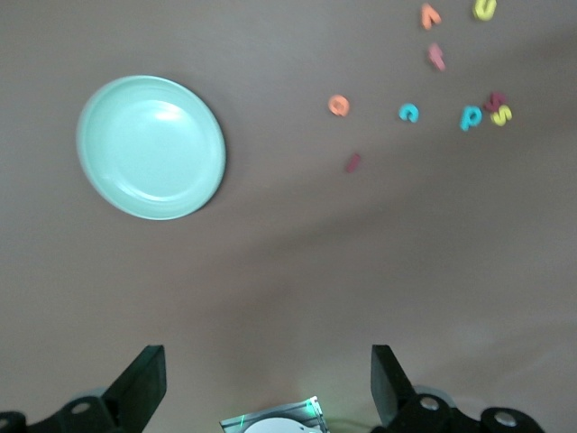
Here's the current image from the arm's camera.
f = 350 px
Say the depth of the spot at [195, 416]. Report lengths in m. 0.66 meters
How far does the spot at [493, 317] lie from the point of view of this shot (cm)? 60 centimeters
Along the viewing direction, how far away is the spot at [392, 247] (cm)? 56 centimeters
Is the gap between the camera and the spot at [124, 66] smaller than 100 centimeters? yes
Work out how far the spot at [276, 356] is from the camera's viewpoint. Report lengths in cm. 62 centimeters
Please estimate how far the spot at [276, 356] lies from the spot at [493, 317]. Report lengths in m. 0.39 meters
